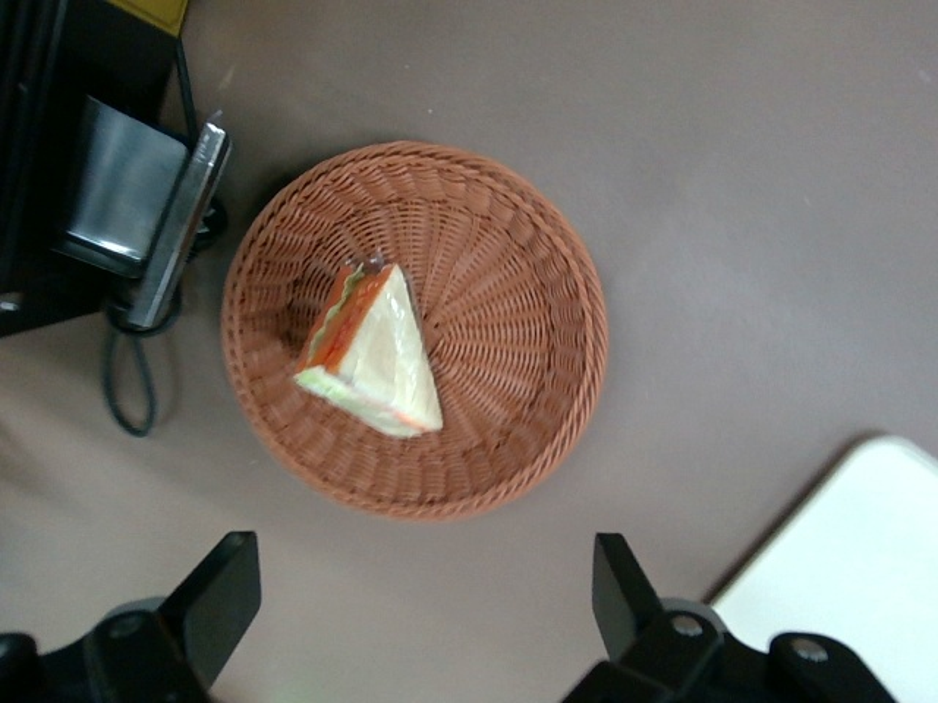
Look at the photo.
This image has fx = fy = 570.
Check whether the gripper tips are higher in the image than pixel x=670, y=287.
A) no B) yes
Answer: A
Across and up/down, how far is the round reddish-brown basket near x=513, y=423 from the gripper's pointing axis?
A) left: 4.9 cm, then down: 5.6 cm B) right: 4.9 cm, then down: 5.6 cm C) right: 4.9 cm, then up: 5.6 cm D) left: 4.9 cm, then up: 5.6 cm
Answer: B
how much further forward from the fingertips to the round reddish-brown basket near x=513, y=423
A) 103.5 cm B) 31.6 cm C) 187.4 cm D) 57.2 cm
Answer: B
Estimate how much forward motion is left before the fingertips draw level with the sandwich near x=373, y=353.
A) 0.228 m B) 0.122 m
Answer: A
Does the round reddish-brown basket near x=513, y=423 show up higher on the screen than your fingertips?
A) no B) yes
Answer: B
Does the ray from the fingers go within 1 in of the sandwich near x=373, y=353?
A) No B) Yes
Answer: A
